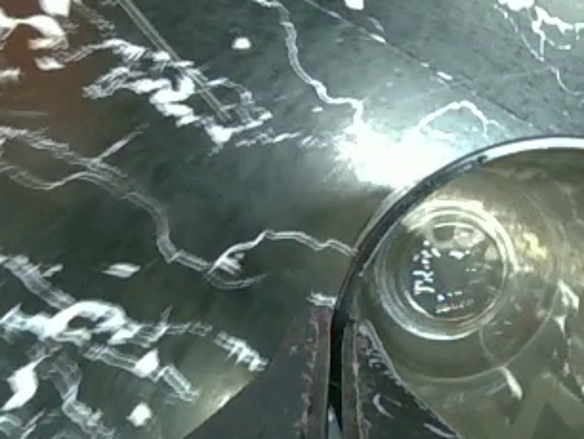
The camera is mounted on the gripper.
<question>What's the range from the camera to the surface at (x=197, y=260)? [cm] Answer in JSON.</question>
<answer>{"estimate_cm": 30.6}</answer>
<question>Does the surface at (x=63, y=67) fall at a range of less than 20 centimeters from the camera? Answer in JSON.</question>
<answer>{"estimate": false}</answer>
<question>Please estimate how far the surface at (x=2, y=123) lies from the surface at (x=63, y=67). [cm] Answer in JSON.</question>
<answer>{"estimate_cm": 3.2}</answer>
